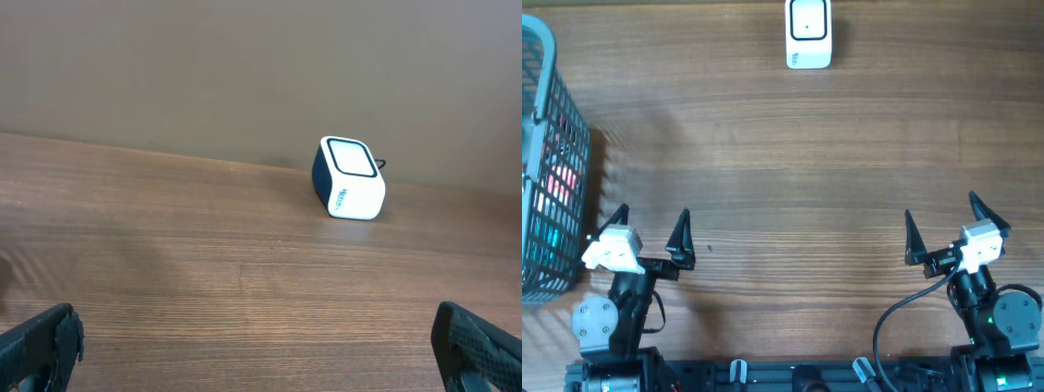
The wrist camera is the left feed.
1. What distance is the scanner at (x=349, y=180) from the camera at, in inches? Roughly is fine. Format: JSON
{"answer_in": 20}
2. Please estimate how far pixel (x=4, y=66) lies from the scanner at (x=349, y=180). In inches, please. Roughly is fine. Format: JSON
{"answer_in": 21}
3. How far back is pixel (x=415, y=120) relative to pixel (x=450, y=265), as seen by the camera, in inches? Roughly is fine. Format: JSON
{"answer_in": 8}
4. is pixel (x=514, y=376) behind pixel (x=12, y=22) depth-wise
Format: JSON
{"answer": false}
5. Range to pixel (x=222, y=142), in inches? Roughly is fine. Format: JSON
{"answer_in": 25}
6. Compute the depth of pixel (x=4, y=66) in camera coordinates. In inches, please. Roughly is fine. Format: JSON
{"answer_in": 20}
